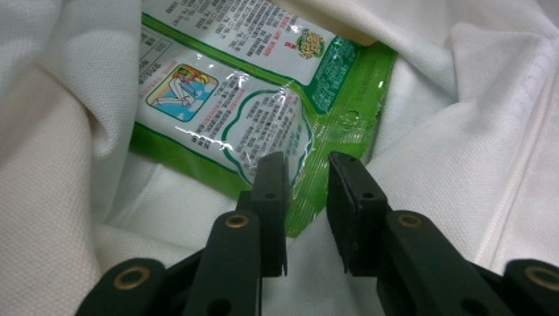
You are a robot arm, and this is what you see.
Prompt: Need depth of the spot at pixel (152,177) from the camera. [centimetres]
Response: 12.2

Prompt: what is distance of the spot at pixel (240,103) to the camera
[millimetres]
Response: 123

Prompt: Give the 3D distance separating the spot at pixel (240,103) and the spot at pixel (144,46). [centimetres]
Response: 4.9

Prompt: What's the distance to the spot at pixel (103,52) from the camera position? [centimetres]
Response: 9.3

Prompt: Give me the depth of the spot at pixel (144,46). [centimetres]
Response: 12.4

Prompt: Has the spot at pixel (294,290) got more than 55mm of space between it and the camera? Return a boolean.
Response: True

